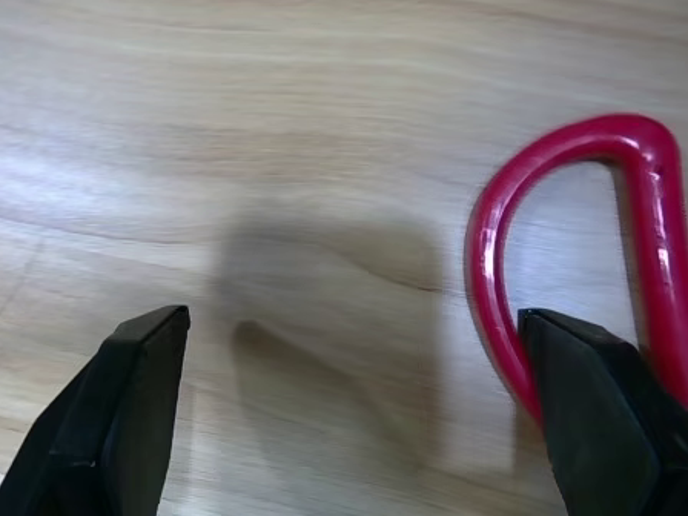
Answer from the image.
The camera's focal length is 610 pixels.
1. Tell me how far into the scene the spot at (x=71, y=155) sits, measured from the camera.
141 millimeters
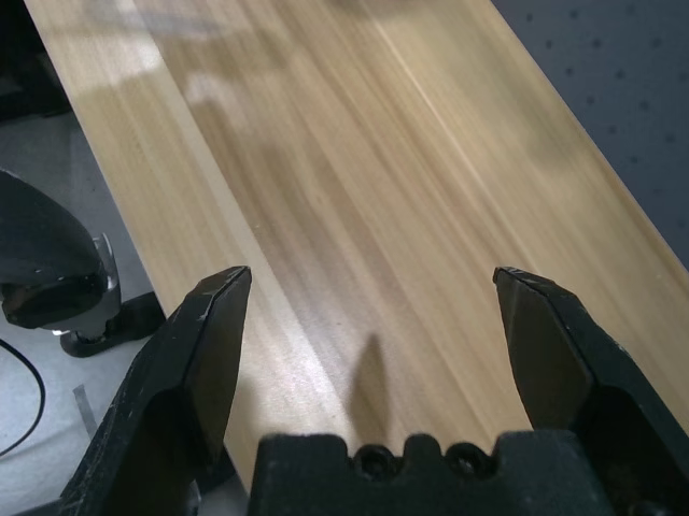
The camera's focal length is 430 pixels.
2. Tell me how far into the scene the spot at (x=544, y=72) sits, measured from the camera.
296 millimeters
